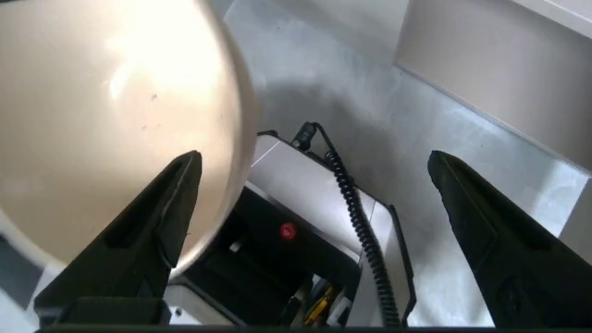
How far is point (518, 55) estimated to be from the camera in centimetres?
48.5

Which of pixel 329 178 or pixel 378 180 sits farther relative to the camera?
pixel 378 180

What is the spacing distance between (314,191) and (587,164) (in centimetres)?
43.0

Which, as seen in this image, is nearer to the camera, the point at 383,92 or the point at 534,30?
the point at 534,30

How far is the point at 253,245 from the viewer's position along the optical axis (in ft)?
1.64

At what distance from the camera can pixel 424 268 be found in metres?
0.63

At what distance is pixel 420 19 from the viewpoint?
1.694 ft

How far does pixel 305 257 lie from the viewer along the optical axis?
47.2 centimetres

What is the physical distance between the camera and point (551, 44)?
0.47 metres

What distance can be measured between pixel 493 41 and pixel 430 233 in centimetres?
37.7

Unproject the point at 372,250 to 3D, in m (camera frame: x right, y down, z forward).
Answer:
(0.111, 0.121, 0.433)

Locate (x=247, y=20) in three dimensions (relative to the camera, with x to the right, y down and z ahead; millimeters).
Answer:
(-114, -346, 717)

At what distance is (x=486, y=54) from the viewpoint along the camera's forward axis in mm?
497

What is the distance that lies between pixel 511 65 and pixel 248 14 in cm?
55.4

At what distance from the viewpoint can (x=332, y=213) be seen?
45.3cm

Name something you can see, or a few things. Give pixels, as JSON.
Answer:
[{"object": "bowl", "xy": [111, 120]}]

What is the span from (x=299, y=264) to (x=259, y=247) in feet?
0.23

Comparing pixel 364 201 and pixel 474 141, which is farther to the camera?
pixel 474 141
